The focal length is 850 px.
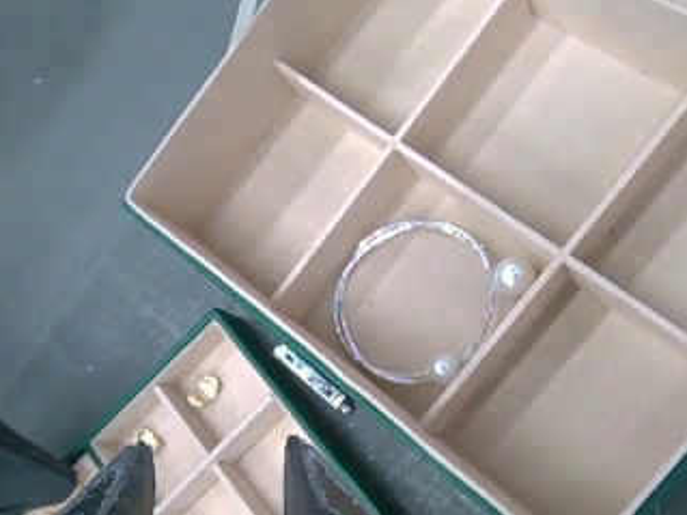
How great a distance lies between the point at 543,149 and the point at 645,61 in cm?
4.7

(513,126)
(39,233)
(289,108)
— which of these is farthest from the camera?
(39,233)

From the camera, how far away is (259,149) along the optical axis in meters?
0.40

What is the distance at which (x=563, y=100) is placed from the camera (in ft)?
1.18

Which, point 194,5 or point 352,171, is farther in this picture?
point 194,5

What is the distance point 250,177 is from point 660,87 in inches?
6.80

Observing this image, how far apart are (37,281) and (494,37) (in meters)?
0.25

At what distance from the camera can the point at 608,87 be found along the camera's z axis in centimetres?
35.6

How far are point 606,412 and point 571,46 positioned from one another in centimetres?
14.9

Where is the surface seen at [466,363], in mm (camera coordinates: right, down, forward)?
(47, 42, 335)

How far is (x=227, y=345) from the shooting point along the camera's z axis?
0.38 m

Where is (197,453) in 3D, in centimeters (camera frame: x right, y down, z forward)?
(-6.6, 8.8, 36.9)

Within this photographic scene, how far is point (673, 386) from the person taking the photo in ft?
1.04

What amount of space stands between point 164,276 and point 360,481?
0.14 m

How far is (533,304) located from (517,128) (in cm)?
8.5

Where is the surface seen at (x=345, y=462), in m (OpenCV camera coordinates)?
(0.001, 0.084, 0.344)

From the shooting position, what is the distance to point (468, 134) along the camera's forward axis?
1.208 ft

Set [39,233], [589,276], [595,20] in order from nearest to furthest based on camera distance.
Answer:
[589,276] → [595,20] → [39,233]

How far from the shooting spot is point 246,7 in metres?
0.43

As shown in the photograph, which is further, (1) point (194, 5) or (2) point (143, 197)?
(1) point (194, 5)

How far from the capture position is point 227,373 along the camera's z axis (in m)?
0.37

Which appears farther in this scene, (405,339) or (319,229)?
(319,229)

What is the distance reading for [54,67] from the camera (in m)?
0.46
